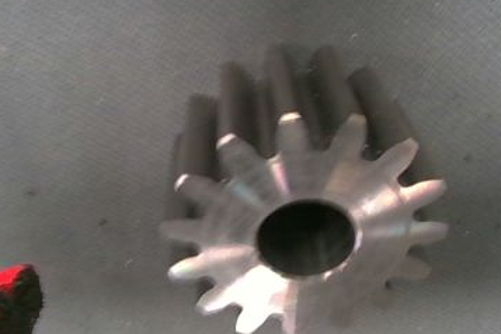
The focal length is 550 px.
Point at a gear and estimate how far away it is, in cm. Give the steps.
Location: (306, 226)
Endpoints: (233, 65), (342, 309)
Apparent span = √((342 - 233)² + (309 - 65)²) = 267 px
Actual span ≈ 4.3 cm
Distance from the camera = focal length · actual span / apparent span = 550 · 4.3 / 267 = 8.9 cm
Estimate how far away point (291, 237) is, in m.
0.09
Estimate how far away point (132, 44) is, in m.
0.09
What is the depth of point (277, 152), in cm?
7.5
